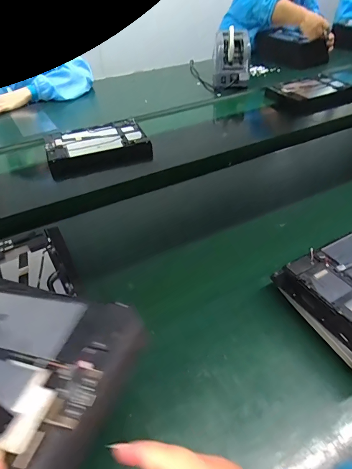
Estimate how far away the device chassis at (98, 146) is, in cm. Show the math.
Opposite edges: (46, 160), (148, 138)
True span ≈ 26.6 cm
Span in pixels = sqrt((148 - 46)^2 + (160 - 138)^2) = 104 px
Focal length ≈ 330 px
Distance = focal length * true span / span in pixels = 330 * 26.6 / 104 = 84.4 cm
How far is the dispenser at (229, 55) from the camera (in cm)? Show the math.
Opposite edges: (233, 26), (230, 89)
True span ≈ 21.7 cm
Span in pixels = sqrt((233 - 230)^2 + (89 - 26)^2) = 63 px
Distance = focal length * true span / span in pixels = 330 * 21.7 / 63 = 113.7 cm
